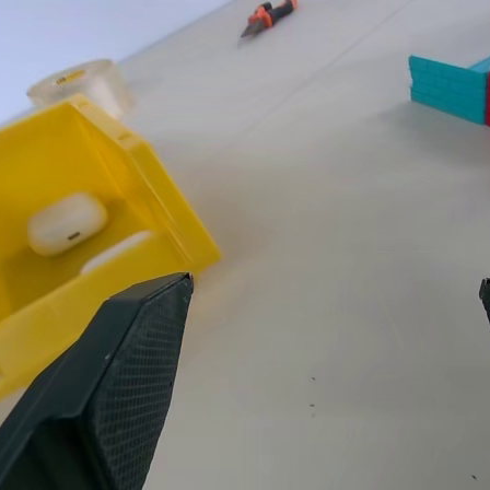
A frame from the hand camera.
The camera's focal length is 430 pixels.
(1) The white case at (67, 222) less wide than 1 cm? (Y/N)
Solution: N.
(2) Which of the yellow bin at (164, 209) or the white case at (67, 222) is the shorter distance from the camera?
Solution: The yellow bin is in front.
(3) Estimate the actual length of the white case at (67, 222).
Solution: Around 5.3 cm, longest side.
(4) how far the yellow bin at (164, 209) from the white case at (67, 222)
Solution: approx 10.4 cm
